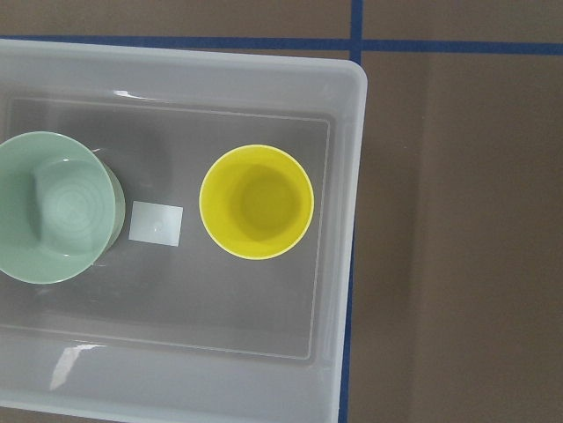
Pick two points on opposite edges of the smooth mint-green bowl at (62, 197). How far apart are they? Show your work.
Actual size ≈ 11.5 cm
Edge pixels: (62, 135), (62, 280)
Size in pixels = 280 - 135 = 145 px
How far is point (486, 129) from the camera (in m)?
0.34
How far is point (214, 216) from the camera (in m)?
0.30
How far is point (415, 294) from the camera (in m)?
0.35
